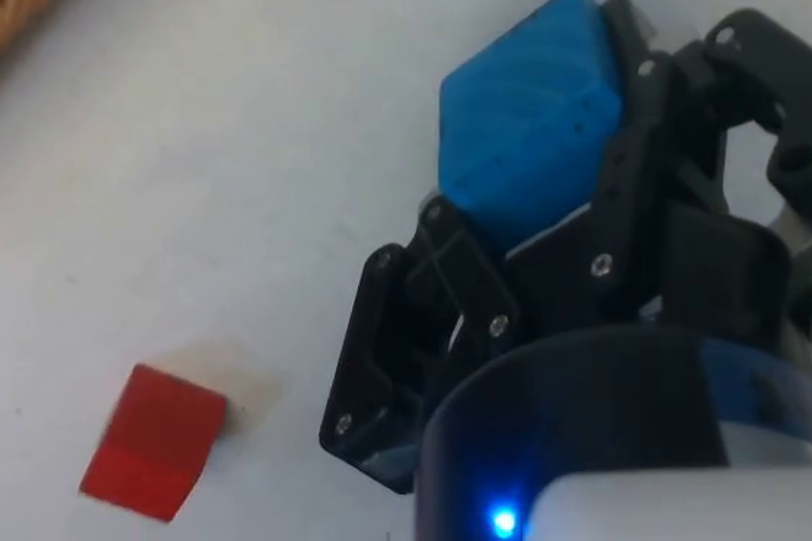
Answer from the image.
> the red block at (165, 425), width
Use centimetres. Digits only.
4.8
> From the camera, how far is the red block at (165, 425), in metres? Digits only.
0.429
